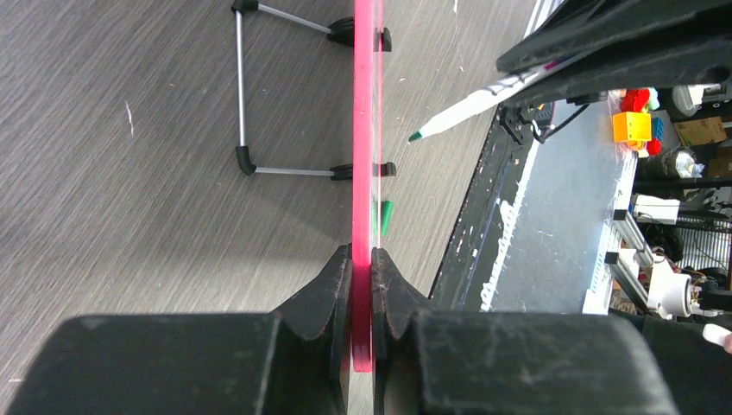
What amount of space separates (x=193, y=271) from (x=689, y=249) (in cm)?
398.1

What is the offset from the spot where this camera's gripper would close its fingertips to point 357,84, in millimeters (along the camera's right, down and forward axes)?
(0, -59, -26)

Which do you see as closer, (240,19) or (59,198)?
(59,198)

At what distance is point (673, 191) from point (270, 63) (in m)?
3.697

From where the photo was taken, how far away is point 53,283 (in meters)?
0.249

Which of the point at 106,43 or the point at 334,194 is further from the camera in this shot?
the point at 334,194

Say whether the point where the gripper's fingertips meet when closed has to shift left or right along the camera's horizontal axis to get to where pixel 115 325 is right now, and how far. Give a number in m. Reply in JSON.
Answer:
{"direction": "left", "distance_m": 0.020}

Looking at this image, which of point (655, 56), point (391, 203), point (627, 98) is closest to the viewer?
point (655, 56)

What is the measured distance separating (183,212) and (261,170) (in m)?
0.075

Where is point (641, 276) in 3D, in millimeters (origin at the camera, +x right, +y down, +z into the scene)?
(735, 176, 981)

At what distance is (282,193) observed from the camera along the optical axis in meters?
0.355

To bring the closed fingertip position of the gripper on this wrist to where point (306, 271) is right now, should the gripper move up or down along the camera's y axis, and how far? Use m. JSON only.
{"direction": "down", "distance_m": 0.043}

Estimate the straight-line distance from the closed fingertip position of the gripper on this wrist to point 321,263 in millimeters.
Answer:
238

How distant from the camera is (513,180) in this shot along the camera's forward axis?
607 millimetres

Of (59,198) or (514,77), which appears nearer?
(514,77)

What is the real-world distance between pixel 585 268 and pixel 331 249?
0.647 meters

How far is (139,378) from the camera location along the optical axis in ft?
0.101

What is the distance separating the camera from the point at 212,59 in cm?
31.5

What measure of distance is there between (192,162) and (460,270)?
370 mm

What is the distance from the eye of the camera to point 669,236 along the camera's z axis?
10.691 feet

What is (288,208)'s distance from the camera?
1.176 ft

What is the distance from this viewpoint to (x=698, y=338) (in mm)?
849

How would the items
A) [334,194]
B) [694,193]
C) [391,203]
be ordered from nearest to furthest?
[334,194] < [391,203] < [694,193]

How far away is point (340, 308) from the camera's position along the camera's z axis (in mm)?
96

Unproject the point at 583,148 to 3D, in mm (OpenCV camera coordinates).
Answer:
(461, -130, 781)

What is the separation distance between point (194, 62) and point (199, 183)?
10.0 cm

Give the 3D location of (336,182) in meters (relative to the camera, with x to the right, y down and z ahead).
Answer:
(-0.031, -0.028, 0.393)
